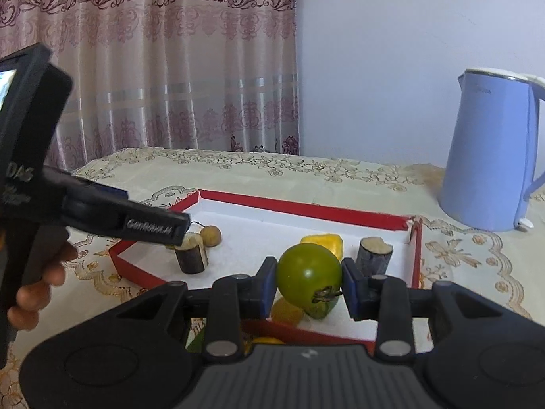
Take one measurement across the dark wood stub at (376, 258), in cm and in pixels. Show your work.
Actual size ≈ 3.4 cm
Endpoints: (357, 252), (389, 262)
Apparent size = sqrt((389 - 357)^2 + (262 - 252)^2) = 34 px
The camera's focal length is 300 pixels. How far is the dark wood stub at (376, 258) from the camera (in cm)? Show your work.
Depth = focal length * actual size / apparent size = 300 * 3.4 / 34 = 30.0 cm
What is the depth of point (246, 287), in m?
0.094
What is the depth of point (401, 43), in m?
1.003
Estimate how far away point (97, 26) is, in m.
0.721
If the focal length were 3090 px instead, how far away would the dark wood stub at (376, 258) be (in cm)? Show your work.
Depth = focal length * actual size / apparent size = 3090 * 3.4 / 34 = 309.0 cm
